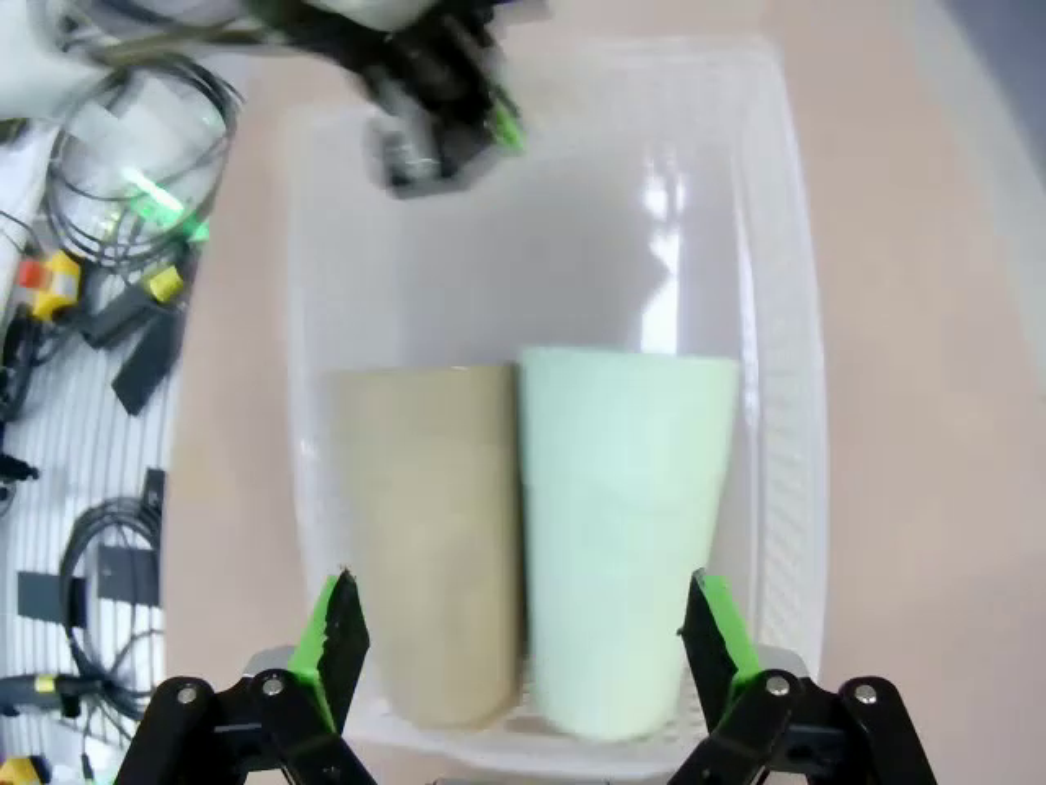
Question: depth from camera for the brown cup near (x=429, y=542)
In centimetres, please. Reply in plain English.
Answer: The brown cup near (x=429, y=542) sits about 23.3 centimetres away.

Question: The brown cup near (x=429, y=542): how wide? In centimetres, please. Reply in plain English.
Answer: Best guess: 7.2 centimetres.

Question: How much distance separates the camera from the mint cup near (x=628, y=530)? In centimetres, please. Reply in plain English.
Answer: The depth is 20.3 centimetres.

